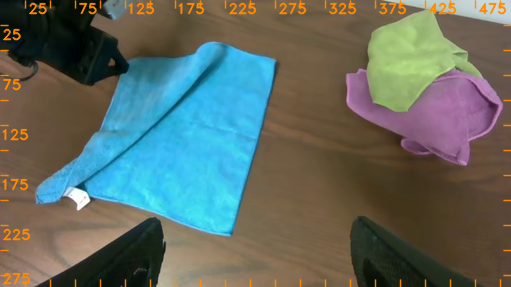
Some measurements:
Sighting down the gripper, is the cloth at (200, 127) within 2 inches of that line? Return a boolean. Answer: False
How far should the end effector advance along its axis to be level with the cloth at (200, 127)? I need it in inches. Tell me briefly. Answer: Estimated 12.0 inches.
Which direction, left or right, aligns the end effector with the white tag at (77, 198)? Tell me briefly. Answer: Left!
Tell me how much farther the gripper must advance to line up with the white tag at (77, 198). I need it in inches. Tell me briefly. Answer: 8.7 inches forward.
